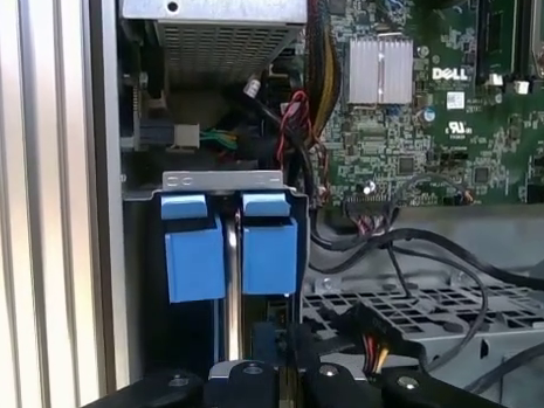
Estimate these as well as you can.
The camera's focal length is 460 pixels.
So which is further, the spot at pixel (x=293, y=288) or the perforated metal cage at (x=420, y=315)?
The perforated metal cage at (x=420, y=315).
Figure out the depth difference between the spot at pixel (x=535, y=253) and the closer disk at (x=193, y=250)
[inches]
8.0 in.
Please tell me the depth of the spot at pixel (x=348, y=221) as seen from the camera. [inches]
13.1 in.
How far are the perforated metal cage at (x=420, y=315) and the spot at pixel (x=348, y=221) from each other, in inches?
3.1 in.
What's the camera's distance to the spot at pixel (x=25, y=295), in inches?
12.3 in.
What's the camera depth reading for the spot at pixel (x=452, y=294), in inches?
13.2 in.
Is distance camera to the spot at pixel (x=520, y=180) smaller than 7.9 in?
No.
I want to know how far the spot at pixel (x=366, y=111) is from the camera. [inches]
12.6 in.
